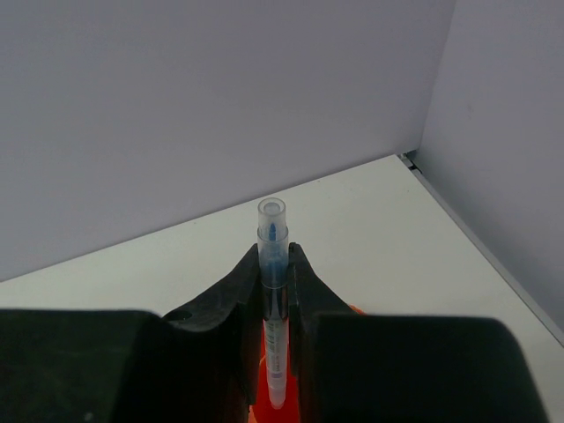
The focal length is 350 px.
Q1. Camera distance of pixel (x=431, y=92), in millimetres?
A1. 438

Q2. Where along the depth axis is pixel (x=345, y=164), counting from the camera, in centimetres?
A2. 47.9

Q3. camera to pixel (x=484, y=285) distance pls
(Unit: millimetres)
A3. 361

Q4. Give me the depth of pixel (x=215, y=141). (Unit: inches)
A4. 14.8

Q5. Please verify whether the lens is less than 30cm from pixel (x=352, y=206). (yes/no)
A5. No.

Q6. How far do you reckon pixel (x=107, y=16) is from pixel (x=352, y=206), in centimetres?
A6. 31.9

